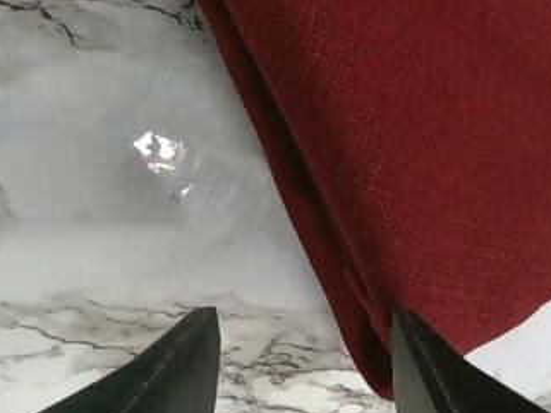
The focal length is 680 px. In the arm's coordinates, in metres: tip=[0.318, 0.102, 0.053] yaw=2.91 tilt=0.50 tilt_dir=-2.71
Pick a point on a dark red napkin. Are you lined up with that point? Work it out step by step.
Dark red napkin: pixel (507, 38)
Where the gripper would land: (246, 233)
Error right in the image ≈ 0.068 m
Error up in the image ≈ 0.047 m
Image right, in the arm's axes = (cos(yaw), sin(yaw)) = (cos(2.91), sin(2.91)) = (-0.973, 0.230)
Image up, in the arm's axes = (-sin(yaw), cos(yaw)) = (-0.230, -0.973)
Move = error right · image right + error up · image up = 0.068 · (-0.973, 0.230) + 0.047 · (-0.230, -0.973) = (-0.077, -0.030) m
Target = tip + move = (0.318, 0.102) + (-0.077, -0.030) = (0.241, 0.072) m
Length of the move = √((-0.077)² + (-0.030)²) = 0.083 m
Lined up (within 0.02 m)? 0.083 ≥ 0.02, so no
